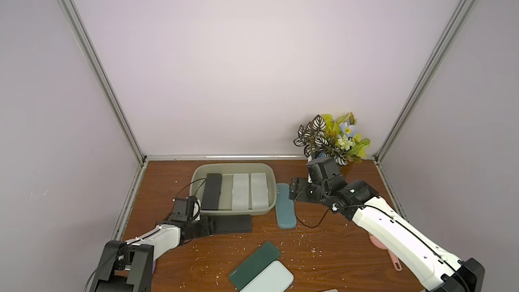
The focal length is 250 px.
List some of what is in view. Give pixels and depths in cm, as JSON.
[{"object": "dark green pencil case", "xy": [262, 258], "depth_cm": 89.8}]
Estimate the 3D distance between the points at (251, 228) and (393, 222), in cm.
56.0
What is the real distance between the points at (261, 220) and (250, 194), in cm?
12.8
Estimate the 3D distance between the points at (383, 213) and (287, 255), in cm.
49.4
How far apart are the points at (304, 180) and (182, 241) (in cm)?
38.2
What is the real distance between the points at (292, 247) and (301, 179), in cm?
35.4
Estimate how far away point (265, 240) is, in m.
0.944
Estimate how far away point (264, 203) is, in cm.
102.2
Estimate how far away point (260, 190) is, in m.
1.076
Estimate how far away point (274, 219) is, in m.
1.008
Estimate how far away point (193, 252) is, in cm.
93.5
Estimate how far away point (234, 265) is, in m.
0.899
